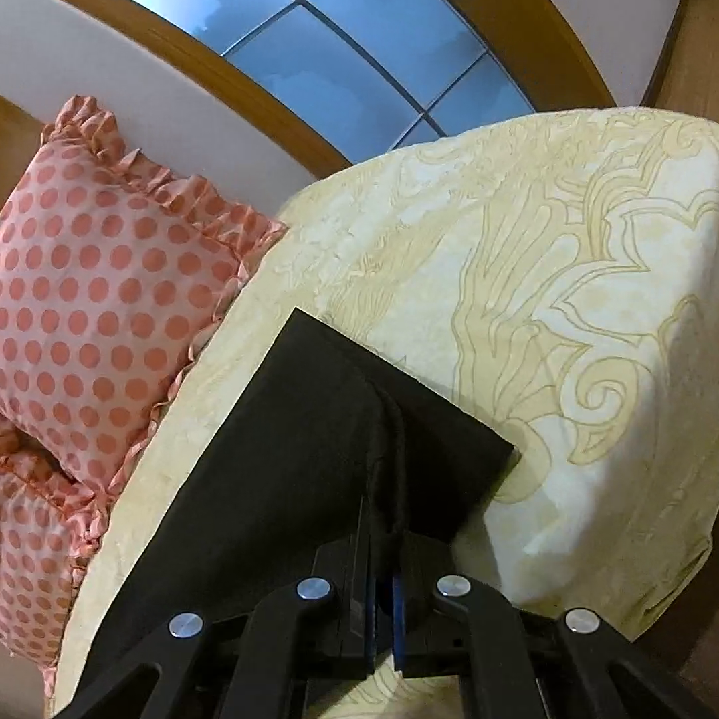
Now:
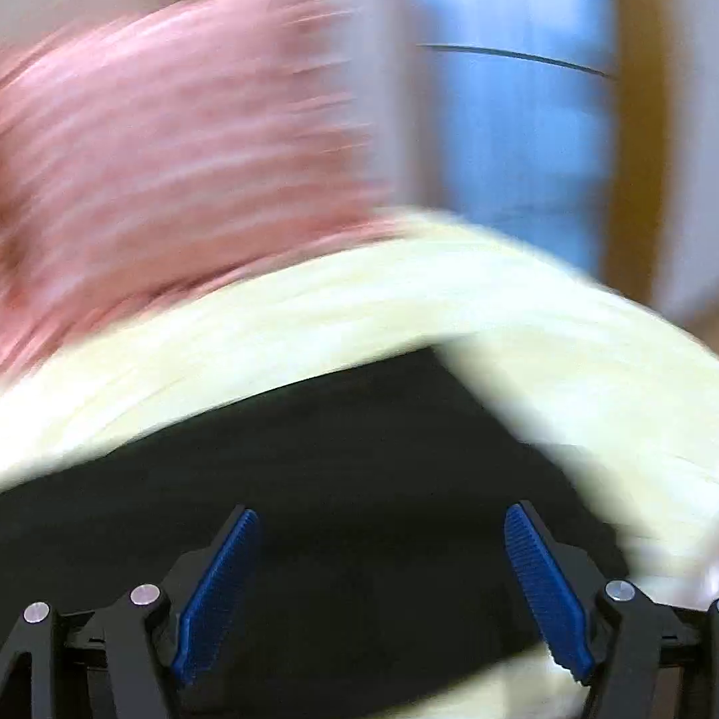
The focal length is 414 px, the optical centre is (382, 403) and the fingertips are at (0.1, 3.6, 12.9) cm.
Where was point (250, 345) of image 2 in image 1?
[206, 407]
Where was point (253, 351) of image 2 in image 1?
[209, 409]
